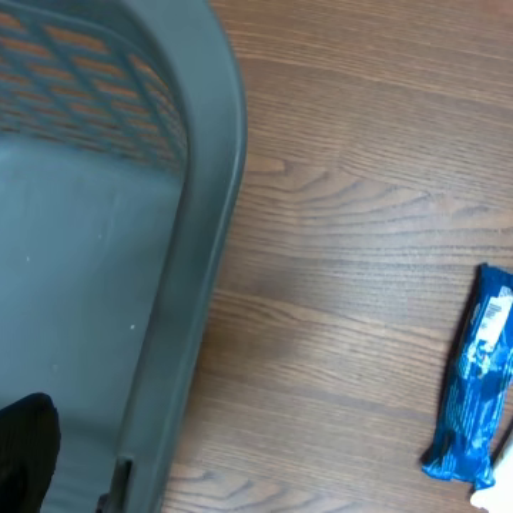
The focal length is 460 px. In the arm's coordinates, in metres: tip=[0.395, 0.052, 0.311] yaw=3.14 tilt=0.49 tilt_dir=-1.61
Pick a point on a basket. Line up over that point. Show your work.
Basket: at (42, 114)
Where the gripper would land: (286, 307)
Offset right in the image: about -0.176 m
Offset up in the image: about 0.142 m
Image right, in the arm's axes = (cos(yaw), sin(yaw)) = (cos(3.14), sin(3.14)) = (-1.000, 0.002)
Image up, in the arm's axes = (-sin(yaw), cos(yaw)) = (-0.002, -1.000)
Move = offset right * image right + offset up * image up = -0.176 * (-1.000, 0.002) + 0.142 * (-0.002, -1.000) = (0.176, -0.142) m
Goal = tip + move = (0.395, 0.052) + (0.176, -0.142) = (0.571, -0.090) m
Distance to move = sqrt(0.176^2 + (-0.142)^2) = 0.226 m
Lined up before moving (within 0.02 m)? 0.226 >= 0.02, so no
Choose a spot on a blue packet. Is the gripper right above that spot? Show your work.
Blue packet: at (510, 299)
Where the gripper would land: (286, 307)
Offset right in the image: about 0.186 m
Offset up in the image: about 0.010 m
Image right, in the arm's axes = (cos(yaw), sin(yaw)) = (cos(3.14), sin(3.14)) = (-1.000, 0.002)
Image up, in the arm's axes = (-sin(yaw), cos(yaw)) = (-0.002, -1.000)
Move = offset right * image right + offset up * image up = 0.186 * (-1.000, 0.002) + 0.010 * (-0.002, -1.000) = (-0.186, -0.010) m
Goal = tip + move = (0.395, 0.052) + (-0.186, -0.010) = (0.209, 0.042) m
Distance to move = sqrt((-0.186)^2 + (-0.010)^2) = 0.186 m
Lined up (within 0.02 m)? 0.186 >= 0.02, so no
